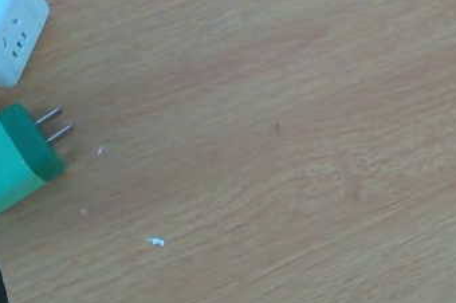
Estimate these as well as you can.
If the green plug near x=3, y=161 were pushed sideways toward the image's middle, would it go left or right? Format: JSON
=> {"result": "right"}
A stop to keep the green plug near x=3, y=161 from being shoved away by the gripper should go on which side of the green plug near x=3, y=161, right or left, in the camera's view? Format: JSON
=> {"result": "left"}
